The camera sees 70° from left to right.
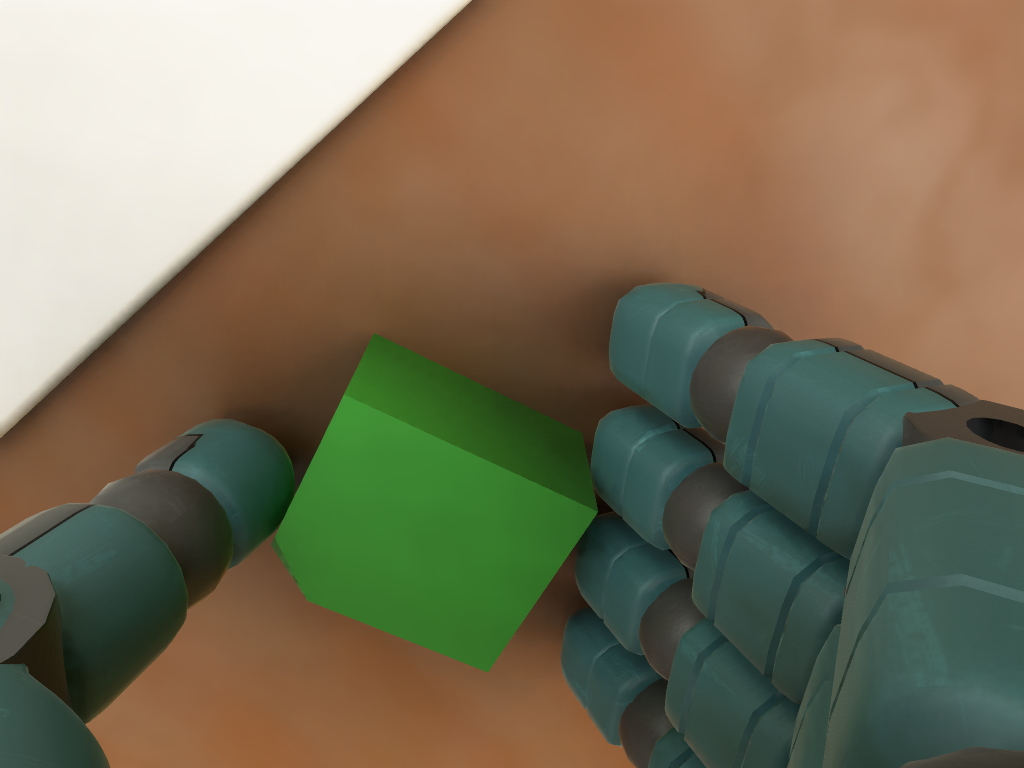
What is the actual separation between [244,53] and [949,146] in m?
0.142

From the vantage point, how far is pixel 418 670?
0.208 metres

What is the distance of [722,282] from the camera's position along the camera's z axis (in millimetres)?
163

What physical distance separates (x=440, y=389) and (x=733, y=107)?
0.275ft

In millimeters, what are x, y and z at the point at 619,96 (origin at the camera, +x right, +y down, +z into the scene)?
(22, -58, 148)

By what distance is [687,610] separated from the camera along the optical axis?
148mm

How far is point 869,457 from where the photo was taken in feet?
0.324

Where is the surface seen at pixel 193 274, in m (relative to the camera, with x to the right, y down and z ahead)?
(-0.070, -0.024, 0.162)

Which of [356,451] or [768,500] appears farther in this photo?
[356,451]

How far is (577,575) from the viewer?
0.176 metres

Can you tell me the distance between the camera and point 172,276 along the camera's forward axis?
15.8 cm

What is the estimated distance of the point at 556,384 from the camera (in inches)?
6.81

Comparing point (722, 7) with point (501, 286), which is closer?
point (722, 7)

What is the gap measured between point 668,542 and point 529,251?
68 mm

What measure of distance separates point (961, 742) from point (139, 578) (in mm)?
117

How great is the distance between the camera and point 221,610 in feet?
0.654

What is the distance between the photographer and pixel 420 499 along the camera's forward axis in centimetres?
14.6

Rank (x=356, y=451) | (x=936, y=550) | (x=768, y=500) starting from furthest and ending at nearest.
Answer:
(x=356, y=451) > (x=768, y=500) > (x=936, y=550)

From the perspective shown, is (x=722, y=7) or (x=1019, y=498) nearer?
(x=1019, y=498)

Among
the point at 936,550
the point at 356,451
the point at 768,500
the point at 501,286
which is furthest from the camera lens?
the point at 501,286

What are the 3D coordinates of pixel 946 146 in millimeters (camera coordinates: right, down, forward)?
(90, -49, 152)

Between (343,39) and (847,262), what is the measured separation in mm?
115

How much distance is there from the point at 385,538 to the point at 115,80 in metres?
0.103
